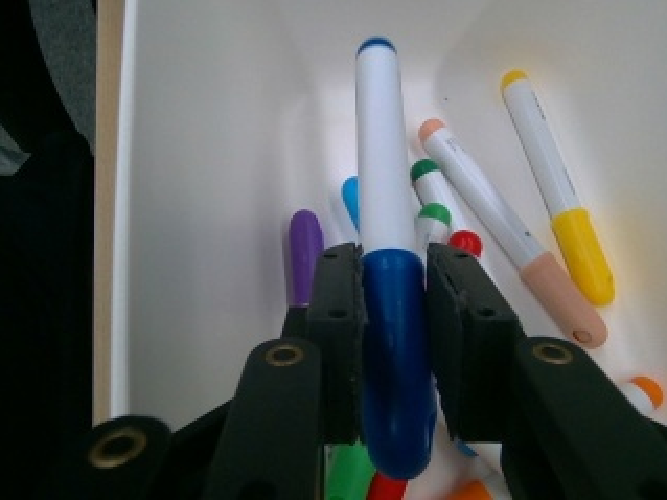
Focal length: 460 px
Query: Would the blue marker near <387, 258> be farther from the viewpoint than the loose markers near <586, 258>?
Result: no
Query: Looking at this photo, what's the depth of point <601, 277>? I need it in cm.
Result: 20.2
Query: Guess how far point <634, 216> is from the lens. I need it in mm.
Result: 203
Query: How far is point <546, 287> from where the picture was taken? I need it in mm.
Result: 200
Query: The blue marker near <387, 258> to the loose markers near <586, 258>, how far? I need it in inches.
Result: 5.8
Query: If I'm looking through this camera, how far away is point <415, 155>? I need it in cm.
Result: 24.1
